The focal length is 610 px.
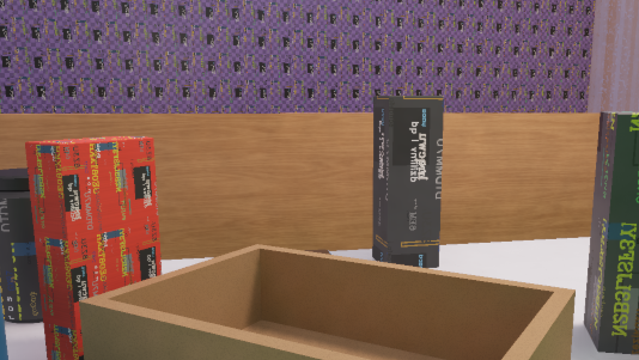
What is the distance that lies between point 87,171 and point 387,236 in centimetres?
39.8

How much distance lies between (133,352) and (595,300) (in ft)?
1.276

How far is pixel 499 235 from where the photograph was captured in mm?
1113

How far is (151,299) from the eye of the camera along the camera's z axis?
1.561 feet

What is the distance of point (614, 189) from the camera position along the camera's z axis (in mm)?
489

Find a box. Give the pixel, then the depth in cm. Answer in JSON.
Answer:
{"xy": [90, 230], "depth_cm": 47.9}

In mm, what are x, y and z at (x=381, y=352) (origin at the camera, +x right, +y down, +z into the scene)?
(53, 147, 512)

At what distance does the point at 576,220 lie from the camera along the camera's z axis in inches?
44.77

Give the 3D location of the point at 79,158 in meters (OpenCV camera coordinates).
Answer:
(-0.177, -0.015, 0.468)

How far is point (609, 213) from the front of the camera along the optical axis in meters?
0.492

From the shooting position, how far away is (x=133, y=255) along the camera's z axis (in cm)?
51.5

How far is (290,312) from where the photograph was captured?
575 millimetres

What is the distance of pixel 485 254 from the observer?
85.1 centimetres
